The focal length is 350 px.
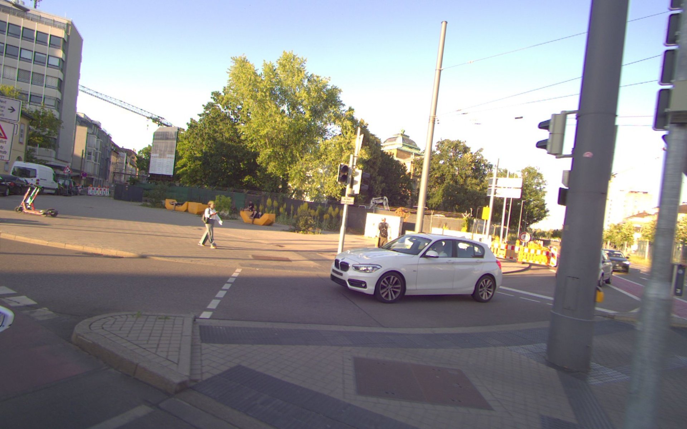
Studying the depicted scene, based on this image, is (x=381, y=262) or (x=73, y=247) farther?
(x=73, y=247)

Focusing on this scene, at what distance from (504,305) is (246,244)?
1096cm

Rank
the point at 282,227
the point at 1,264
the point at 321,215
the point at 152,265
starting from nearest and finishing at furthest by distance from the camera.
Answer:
the point at 1,264 → the point at 152,265 → the point at 282,227 → the point at 321,215

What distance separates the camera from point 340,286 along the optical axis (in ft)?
27.9

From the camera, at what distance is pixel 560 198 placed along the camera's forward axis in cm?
481

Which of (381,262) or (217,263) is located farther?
(217,263)

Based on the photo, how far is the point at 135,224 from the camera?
17844 mm

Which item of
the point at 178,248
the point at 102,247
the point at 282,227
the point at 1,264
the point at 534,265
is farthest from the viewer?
the point at 282,227

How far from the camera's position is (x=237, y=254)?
12183mm

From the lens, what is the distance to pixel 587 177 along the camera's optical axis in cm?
445

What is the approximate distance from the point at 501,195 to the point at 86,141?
293 feet

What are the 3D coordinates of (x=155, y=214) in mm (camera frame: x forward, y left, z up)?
(27975, 15000, 738)

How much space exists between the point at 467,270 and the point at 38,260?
9276 millimetres

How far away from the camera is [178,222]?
75.4 feet

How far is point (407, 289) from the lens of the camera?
280 inches

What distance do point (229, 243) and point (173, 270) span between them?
22.6 ft

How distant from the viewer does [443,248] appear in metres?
8.21

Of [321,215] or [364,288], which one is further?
[321,215]

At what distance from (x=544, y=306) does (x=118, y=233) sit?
14.3 metres

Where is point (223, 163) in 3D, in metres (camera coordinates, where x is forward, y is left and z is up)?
(49.06, 16.94, 8.15)

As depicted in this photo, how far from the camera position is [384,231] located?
14232mm

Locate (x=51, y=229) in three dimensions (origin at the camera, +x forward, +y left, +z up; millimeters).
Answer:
(12562, 10439, -178)

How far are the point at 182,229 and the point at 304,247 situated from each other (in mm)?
6882
